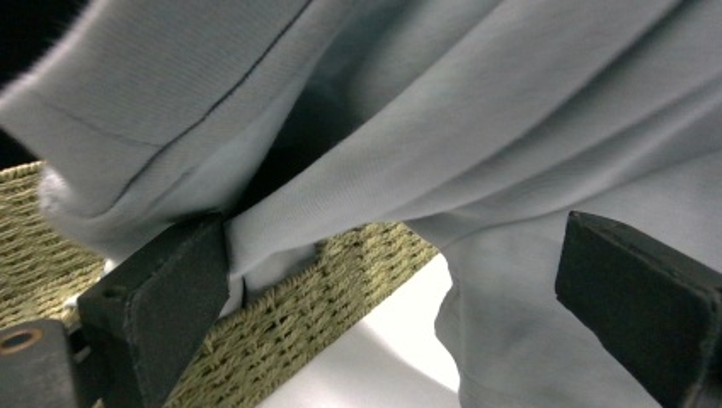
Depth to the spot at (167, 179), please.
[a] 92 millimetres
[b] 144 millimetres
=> a
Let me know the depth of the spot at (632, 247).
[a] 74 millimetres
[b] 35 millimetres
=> a
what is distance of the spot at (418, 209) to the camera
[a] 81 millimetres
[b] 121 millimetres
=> b
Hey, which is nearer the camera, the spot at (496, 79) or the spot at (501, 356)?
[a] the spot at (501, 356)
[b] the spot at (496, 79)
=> b
